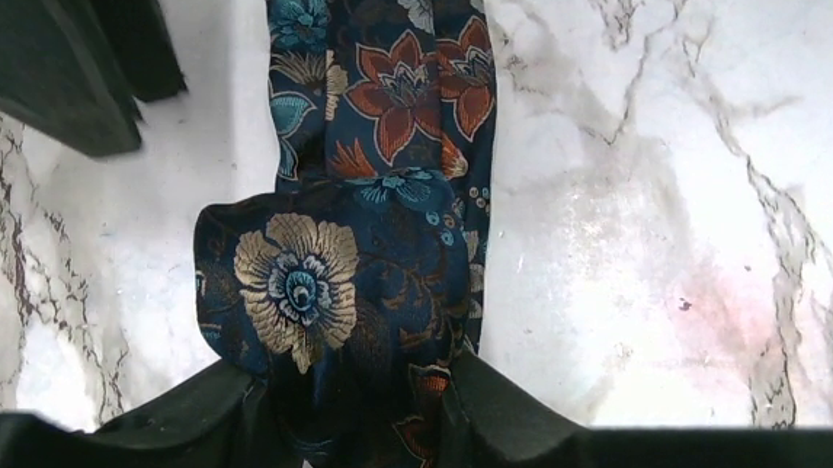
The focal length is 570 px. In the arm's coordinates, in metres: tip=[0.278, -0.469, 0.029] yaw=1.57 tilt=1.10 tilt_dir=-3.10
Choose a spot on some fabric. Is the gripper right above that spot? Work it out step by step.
Fabric: at (339, 285)
Where the gripper would land: (366, 324)
Error right in the image: about 0.000 m
Error up in the image: about 0.004 m
Image right, in the arm's axes = (cos(yaw), sin(yaw)) = (cos(1.57), sin(1.57)) = (0.001, 1.000)
Image up, in the arm's axes = (-sin(yaw), cos(yaw)) = (-1.000, 0.001)
Move = error right * image right + error up * image up = 0.000 * (0.001, 1.000) + 0.004 * (-1.000, 0.001) = (-0.004, 0.000) m
Goal = tip + move = (0.278, -0.469) + (-0.004, 0.000) = (0.274, -0.469) m
Length of the move = sqrt((-0.004)^2 + 0.000^2) = 0.004 m
Lined up (within 0.02 m)? 0.004 < 0.02, so yes
